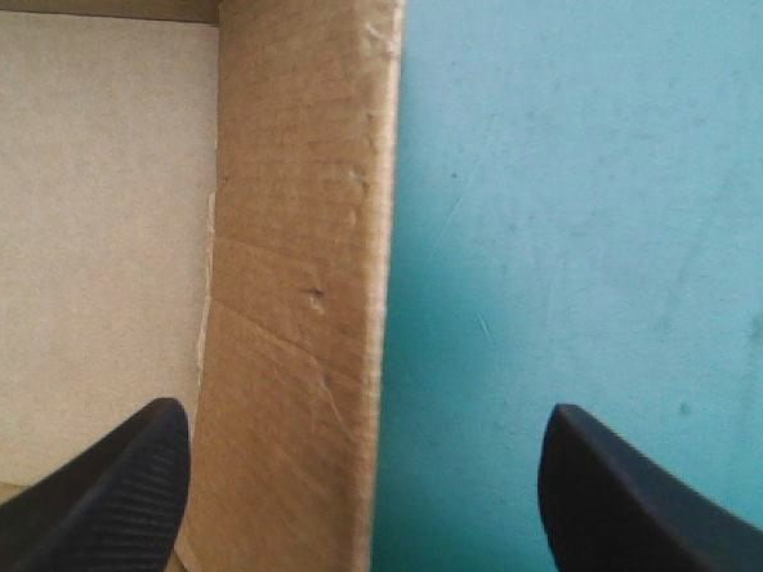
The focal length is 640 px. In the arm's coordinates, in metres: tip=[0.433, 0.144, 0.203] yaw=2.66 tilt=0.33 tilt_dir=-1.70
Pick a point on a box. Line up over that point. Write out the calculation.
Box: at (103, 295)
Spot straight below the gripper: (366, 440)
Error right in the picture ≈ -0.109 m
Error up in the picture ≈ 0.019 m
Picture right, in the arm's axes = (cos(yaw), sin(yaw)) = (cos(2.66), sin(2.66)) = (-0.886, 0.463)
Picture up, in the arm's axes = (-sin(yaw), cos(yaw)) = (-0.463, -0.886)
Move = error right * picture right + error up * picture up = -0.109 * (-0.886, 0.463) + 0.019 * (-0.463, -0.886) = (0.088, -0.067) m
New position = tip + move = (0.433, 0.144) + (0.088, -0.067) = (0.521, 0.077) m
Length of the move = sqrt(0.088^2 + (-0.067)^2) = 0.111 m
Lined up before moving (within 0.02 m)? 0.111 >= 0.02, so no
